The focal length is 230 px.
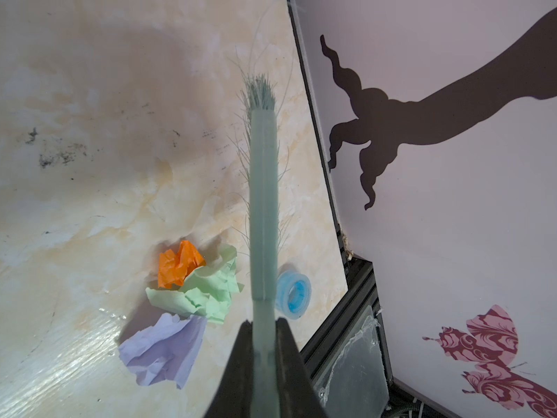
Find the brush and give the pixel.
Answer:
(265,216)

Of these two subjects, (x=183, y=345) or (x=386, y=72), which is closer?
(x=183, y=345)

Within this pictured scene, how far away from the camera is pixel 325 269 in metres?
0.347

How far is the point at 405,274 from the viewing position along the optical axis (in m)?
0.402

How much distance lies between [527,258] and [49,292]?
1.472 feet

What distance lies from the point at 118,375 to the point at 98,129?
172mm

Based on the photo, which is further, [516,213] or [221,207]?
[516,213]

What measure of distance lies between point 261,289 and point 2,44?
195 mm

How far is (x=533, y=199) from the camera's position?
260 millimetres

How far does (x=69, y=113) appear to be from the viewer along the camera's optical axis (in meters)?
0.143

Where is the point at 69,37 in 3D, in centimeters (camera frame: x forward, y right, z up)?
(13.9, -13.6, 10.4)

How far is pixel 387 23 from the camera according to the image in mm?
273

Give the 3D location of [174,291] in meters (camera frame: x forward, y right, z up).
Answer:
(0.187, -0.085, -0.062)

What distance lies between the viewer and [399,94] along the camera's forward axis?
297mm

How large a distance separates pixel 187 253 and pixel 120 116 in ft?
0.363

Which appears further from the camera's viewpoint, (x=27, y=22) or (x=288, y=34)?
(x=288, y=34)

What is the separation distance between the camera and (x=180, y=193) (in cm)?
19.7

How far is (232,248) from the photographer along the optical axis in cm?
21.9
